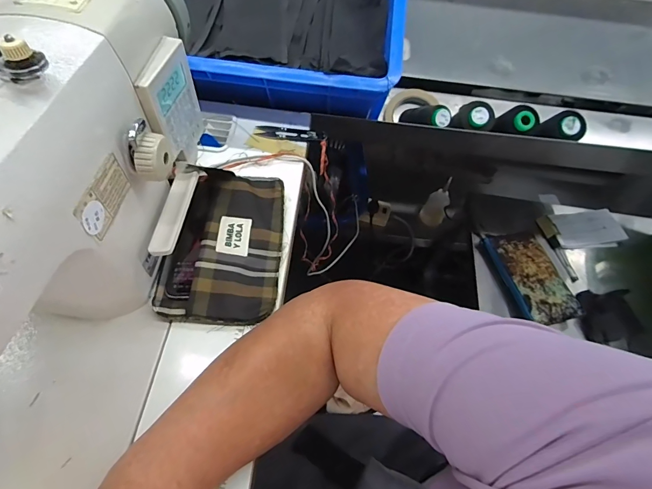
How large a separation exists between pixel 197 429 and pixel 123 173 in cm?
21.5

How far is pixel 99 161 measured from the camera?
0.916ft

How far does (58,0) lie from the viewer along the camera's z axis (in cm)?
28.4

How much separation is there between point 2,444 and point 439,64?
0.82 meters

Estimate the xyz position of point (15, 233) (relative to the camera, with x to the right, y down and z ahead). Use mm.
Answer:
(-180, -6, 214)

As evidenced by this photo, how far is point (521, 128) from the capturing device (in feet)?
1.89

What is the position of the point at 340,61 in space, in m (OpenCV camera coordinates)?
(0.019, -0.240, 0.485)

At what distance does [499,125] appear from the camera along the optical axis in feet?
1.89

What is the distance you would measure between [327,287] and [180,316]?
160 millimetres

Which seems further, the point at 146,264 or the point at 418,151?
the point at 418,151

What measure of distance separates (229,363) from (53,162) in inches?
7.56

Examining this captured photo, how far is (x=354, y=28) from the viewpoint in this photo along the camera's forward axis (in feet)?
1.73

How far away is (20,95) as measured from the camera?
0.752 ft

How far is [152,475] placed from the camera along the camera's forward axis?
0.868 feet

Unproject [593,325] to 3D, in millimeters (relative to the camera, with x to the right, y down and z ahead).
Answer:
(512, 155, 705)

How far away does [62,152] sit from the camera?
0.804ft

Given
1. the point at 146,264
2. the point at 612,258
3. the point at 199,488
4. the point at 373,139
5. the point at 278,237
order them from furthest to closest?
the point at 373,139 > the point at 612,258 > the point at 278,237 > the point at 146,264 > the point at 199,488

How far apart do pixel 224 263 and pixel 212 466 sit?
0.20 meters

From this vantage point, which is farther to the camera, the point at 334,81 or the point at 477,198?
the point at 477,198

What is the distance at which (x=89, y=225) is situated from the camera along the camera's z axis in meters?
0.28

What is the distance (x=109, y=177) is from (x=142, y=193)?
54 millimetres

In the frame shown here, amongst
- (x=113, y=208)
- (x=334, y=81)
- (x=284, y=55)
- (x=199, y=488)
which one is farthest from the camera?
(x=284, y=55)

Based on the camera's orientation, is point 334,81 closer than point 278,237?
No
